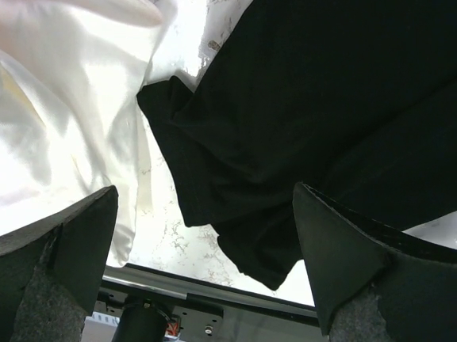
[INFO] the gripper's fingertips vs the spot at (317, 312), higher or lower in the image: higher
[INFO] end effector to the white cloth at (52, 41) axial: 7.5 centimeters
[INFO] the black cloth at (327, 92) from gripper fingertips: 12.5 centimeters
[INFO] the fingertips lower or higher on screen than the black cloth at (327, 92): lower
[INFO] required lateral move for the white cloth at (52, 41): left
